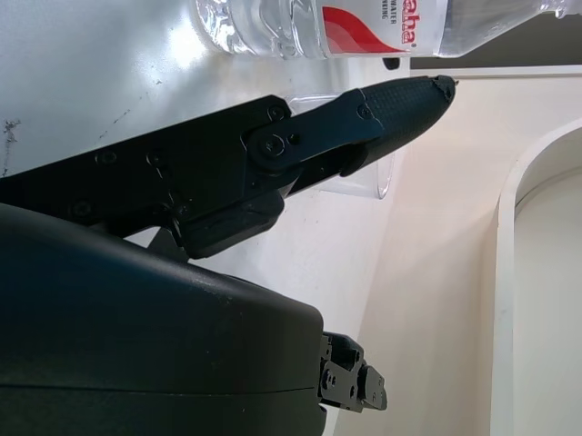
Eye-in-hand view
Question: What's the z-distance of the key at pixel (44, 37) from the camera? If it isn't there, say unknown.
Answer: unknown

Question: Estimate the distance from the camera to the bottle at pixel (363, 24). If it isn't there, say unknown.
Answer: ~14.2 cm

